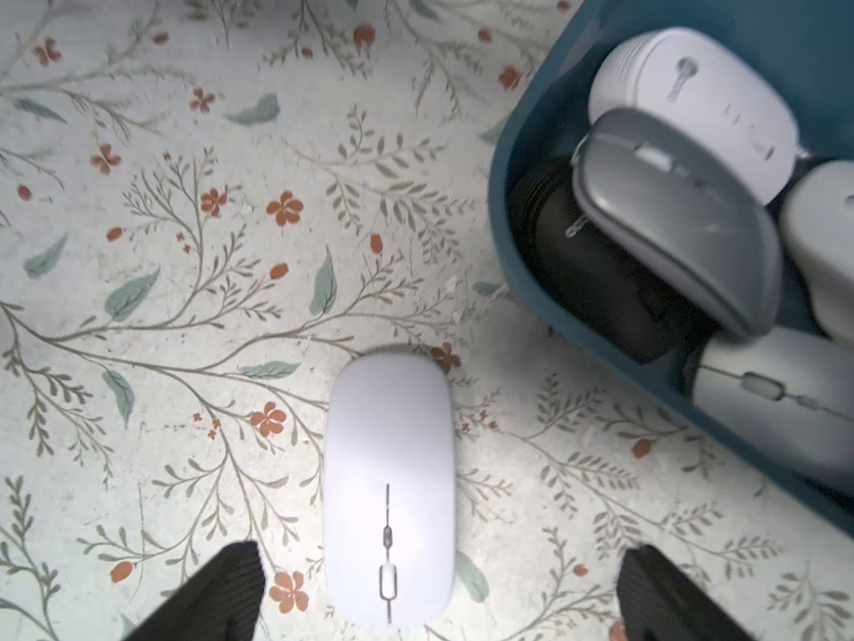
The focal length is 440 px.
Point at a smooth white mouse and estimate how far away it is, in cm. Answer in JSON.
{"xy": [388, 486], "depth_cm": 18.3}
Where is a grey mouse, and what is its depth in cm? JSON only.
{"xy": [830, 413], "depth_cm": 18.3}
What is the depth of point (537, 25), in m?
0.226
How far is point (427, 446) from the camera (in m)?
0.187
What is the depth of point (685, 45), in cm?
19.0
